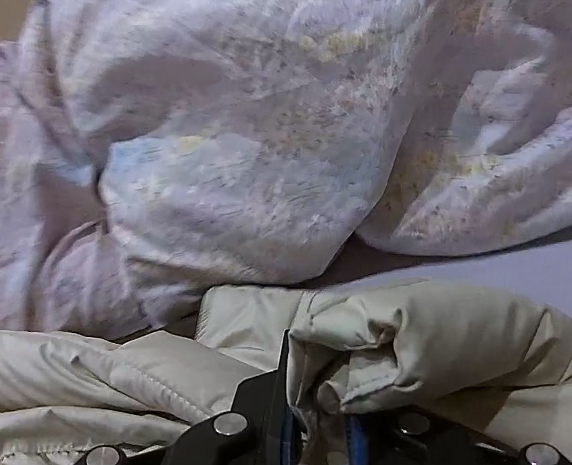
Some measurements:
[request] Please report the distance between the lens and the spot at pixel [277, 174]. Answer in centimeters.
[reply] I'd say 28.3cm.
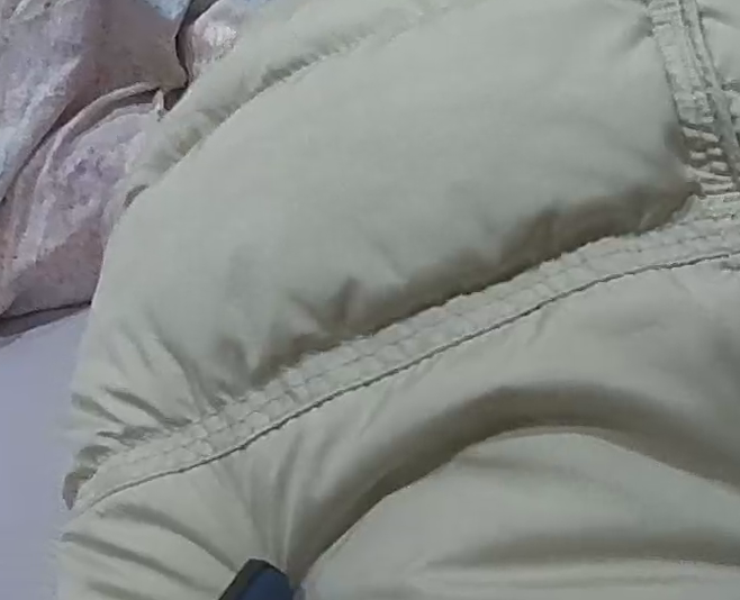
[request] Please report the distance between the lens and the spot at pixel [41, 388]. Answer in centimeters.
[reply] I'd say 31.9cm.
